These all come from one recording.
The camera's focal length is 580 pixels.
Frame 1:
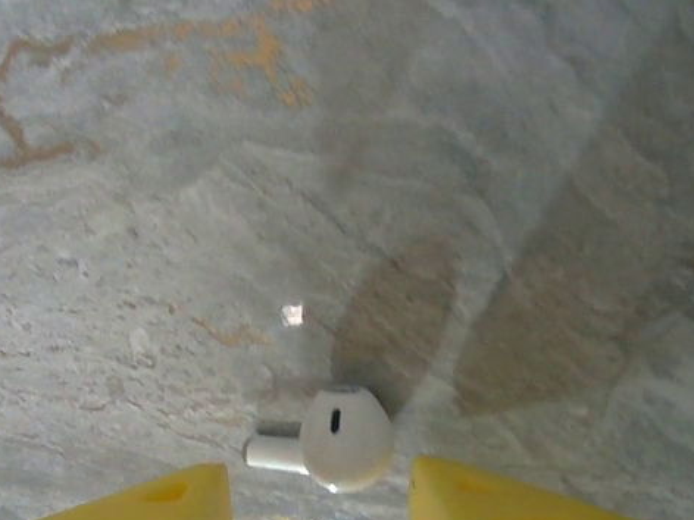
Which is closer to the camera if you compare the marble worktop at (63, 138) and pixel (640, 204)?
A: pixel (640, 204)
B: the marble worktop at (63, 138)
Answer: A
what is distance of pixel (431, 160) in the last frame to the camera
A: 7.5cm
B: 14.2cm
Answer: A
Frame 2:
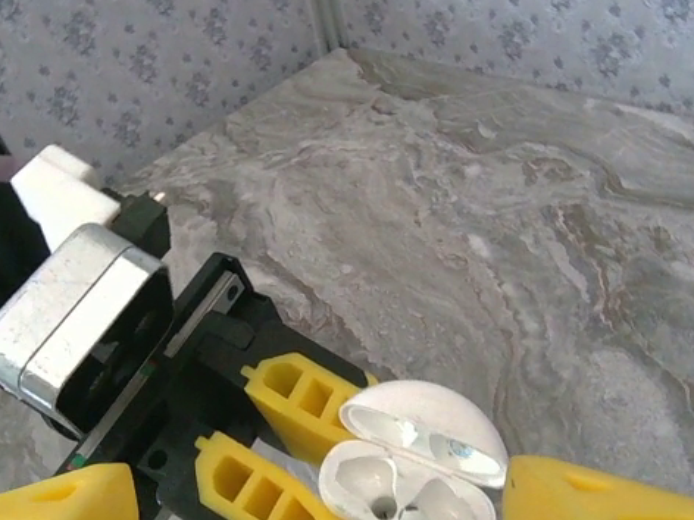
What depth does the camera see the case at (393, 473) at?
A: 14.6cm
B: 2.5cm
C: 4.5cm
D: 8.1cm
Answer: A
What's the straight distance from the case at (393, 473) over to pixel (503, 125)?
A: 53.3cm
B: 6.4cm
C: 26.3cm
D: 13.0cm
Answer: A
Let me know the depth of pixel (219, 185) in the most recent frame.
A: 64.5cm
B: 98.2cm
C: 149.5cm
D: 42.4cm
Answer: A
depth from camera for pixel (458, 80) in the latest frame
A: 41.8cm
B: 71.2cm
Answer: B
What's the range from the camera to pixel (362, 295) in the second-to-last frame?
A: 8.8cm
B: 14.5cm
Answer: A
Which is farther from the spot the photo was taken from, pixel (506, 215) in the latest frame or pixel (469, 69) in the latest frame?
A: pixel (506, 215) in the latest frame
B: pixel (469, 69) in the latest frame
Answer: B
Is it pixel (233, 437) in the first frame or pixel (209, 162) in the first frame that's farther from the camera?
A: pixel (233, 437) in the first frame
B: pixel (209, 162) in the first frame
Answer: A
